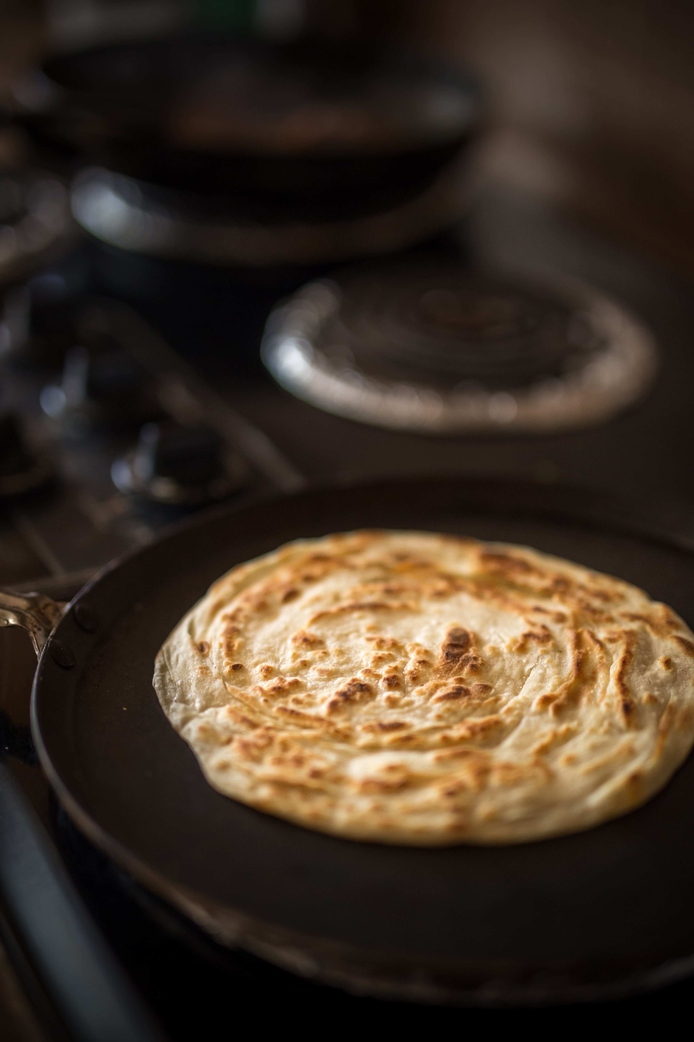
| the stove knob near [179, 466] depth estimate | 61.3 cm |
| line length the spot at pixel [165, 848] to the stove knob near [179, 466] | 19.2 cm |
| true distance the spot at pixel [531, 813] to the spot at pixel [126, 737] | 14.1 cm |
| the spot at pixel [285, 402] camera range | 68.9 cm |
